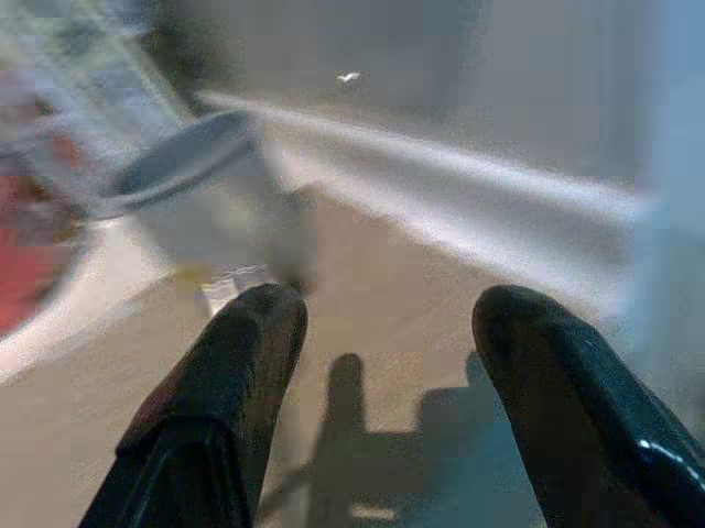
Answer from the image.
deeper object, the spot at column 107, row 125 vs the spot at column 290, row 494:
The spot at column 107, row 125
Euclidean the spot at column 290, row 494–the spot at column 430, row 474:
0.056m
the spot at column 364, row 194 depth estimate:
0.304m
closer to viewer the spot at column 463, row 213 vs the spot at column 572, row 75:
The spot at column 572, row 75
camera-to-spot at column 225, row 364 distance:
0.068m
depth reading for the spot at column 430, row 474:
0.158m
